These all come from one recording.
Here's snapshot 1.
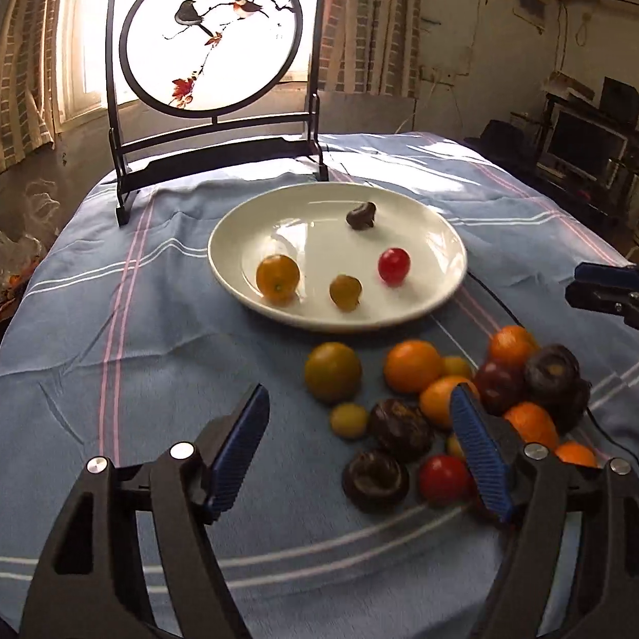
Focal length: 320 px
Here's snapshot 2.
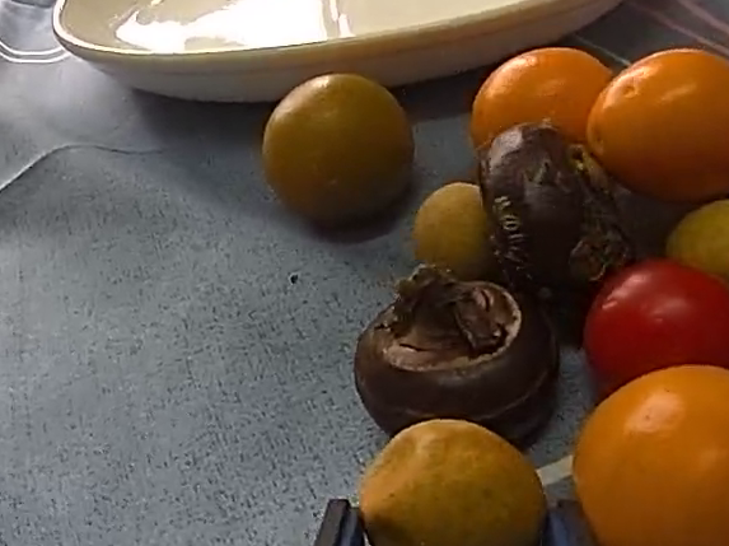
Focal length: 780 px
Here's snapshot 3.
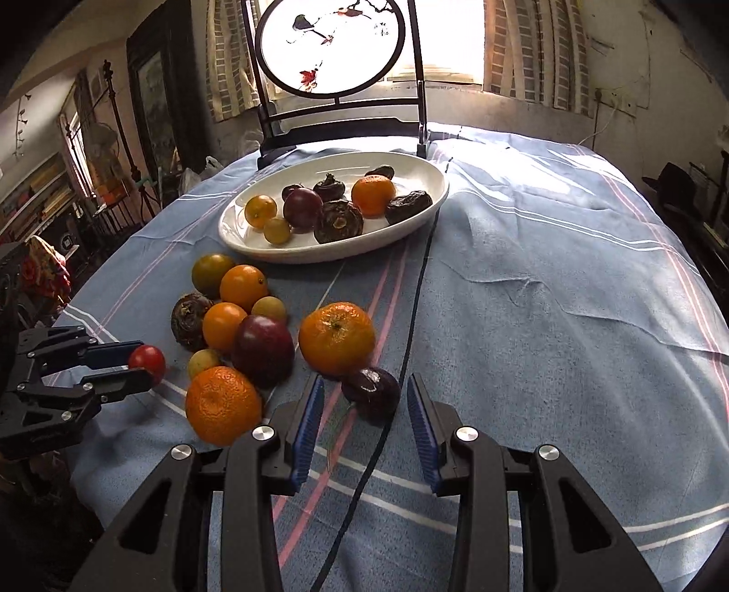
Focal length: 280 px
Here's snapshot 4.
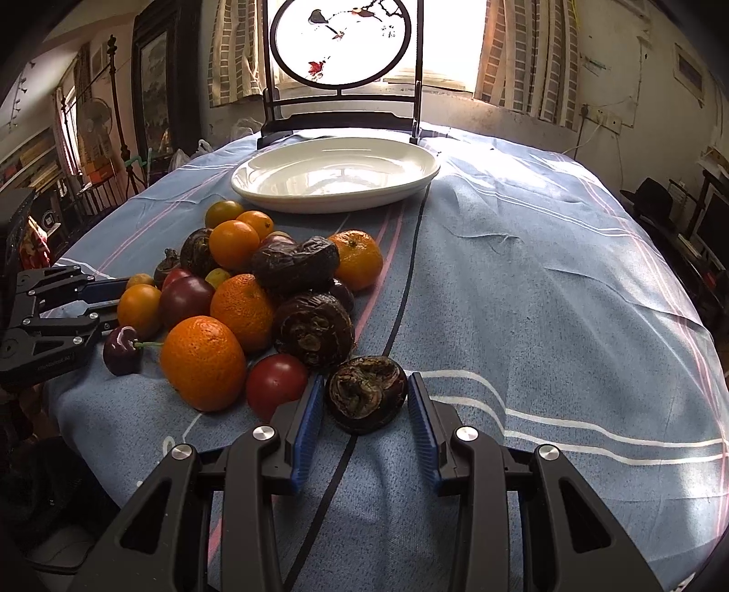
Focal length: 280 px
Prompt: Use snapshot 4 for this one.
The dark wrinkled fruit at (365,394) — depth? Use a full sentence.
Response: The dark wrinkled fruit at (365,394) sits 10.8 centimeters from the camera.

